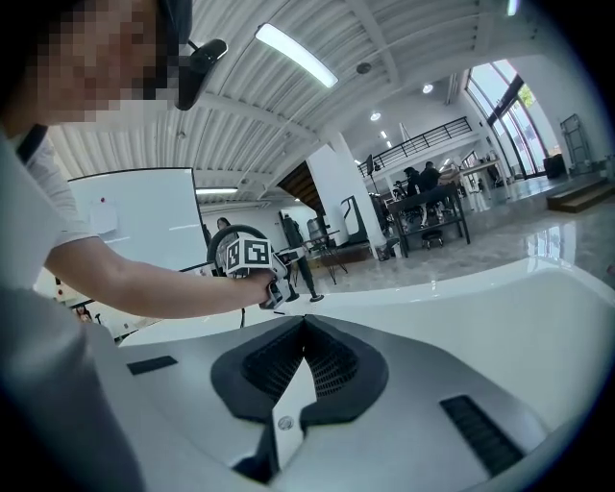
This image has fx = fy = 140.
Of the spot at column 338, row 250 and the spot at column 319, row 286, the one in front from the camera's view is the spot at column 319, row 286.
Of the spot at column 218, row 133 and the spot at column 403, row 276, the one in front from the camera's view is the spot at column 403, row 276.
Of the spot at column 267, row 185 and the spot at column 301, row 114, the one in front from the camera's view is the spot at column 301, row 114.
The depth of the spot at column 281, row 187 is 4.75 m.
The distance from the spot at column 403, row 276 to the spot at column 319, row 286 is 1.27 m.
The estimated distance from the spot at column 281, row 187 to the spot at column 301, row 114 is 2.70 m.
